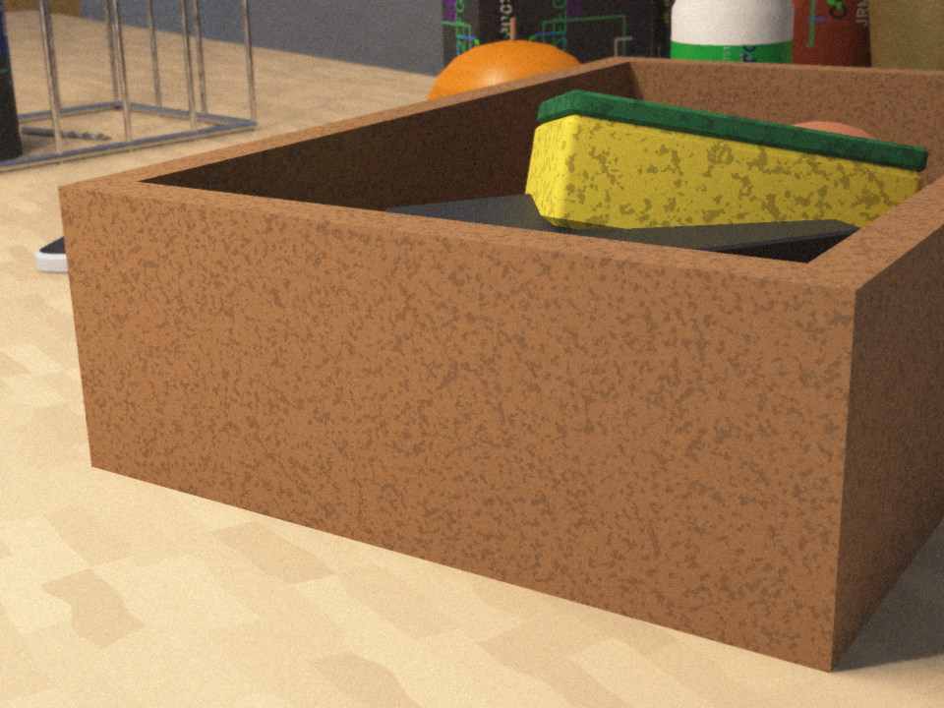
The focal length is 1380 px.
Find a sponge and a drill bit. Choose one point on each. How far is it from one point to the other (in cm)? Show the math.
Sponge: pixel (705, 168), depth: about 34.7 cm
Drill bit: pixel (67, 135), depth: about 87.3 cm
Difference in the image plane: about 32.8 cm
Depth difference = 87.3 - 34.7 = 52.6 cm
Total distance = sqrt(difference in the image plane^2 + depth difference^2) = sqrt(32.8^2 + 52.6^2) = 62.0 cm
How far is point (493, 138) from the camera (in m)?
0.482
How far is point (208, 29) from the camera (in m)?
4.144
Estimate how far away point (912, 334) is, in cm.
27.3
